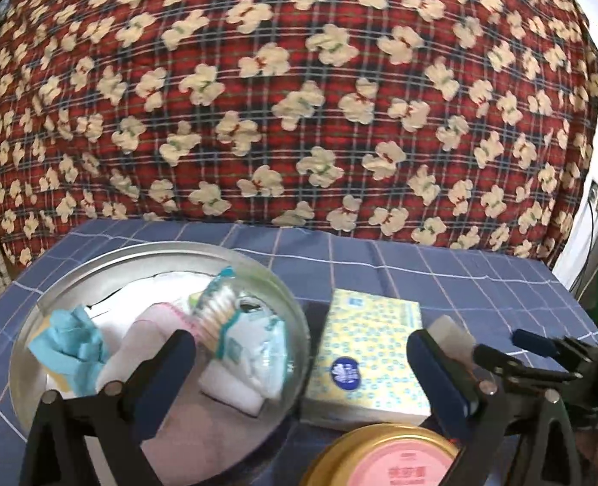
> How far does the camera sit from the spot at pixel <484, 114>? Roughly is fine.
36 centimetres
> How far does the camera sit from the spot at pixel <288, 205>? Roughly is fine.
46 centimetres
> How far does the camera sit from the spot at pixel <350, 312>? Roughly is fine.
22 centimetres
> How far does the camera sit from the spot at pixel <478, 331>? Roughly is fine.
28 centimetres
